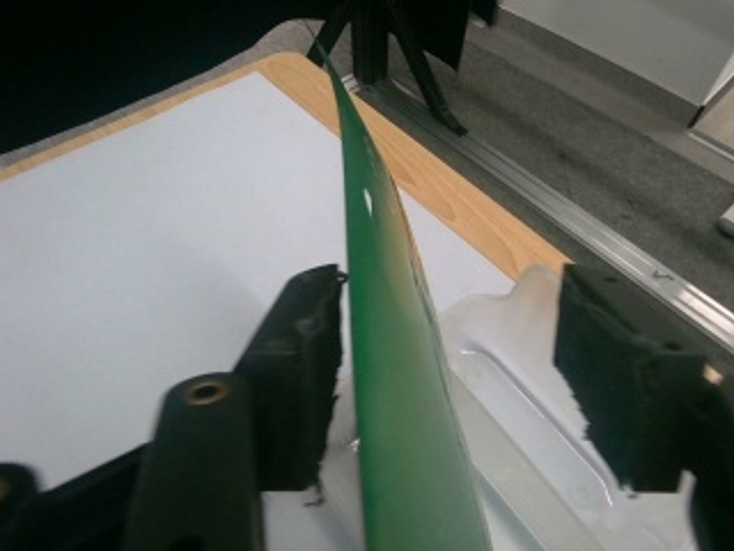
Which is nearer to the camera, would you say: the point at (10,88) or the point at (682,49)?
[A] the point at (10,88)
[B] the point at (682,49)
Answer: [A]
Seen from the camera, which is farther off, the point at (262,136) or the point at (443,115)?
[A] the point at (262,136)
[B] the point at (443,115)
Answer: [B]
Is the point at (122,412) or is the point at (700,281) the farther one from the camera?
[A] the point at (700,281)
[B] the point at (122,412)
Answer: [A]
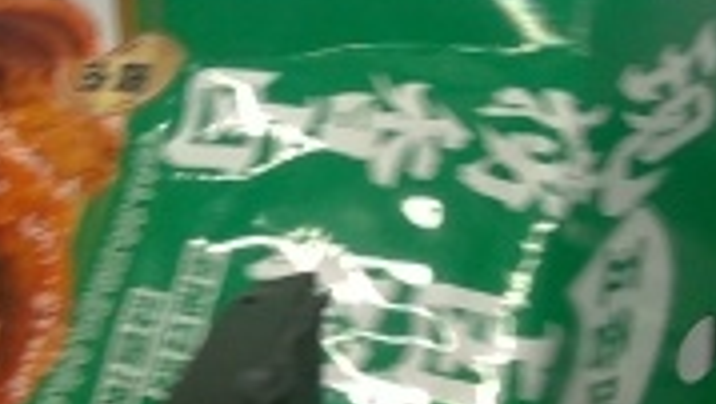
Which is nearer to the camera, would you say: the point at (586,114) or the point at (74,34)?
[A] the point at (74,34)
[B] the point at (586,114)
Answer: [B]
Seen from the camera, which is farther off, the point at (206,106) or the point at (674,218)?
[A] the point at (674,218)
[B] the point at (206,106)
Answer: [B]
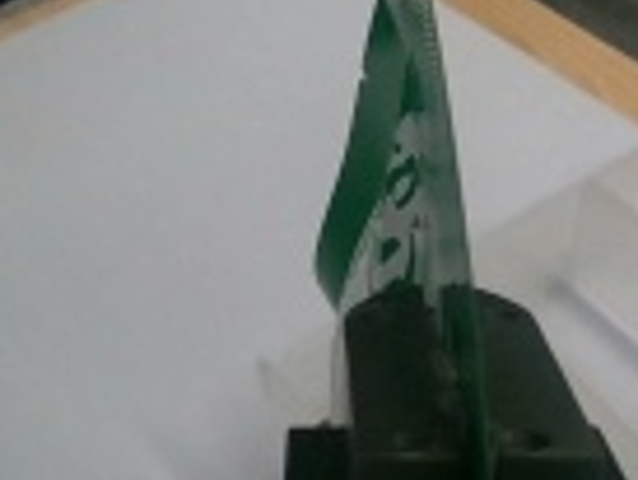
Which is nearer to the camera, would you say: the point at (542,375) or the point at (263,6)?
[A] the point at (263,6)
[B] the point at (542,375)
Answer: [B]
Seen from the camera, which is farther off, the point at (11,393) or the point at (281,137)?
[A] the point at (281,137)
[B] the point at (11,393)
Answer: [A]
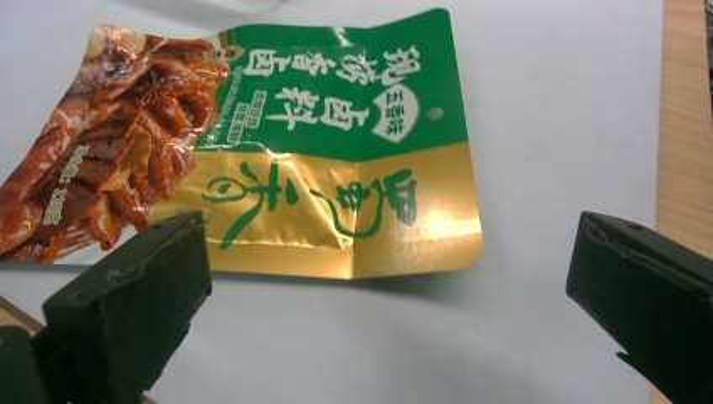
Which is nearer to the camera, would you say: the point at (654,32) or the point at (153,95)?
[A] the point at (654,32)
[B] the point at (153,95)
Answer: [B]
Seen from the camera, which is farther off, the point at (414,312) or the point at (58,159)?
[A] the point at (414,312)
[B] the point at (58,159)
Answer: [B]
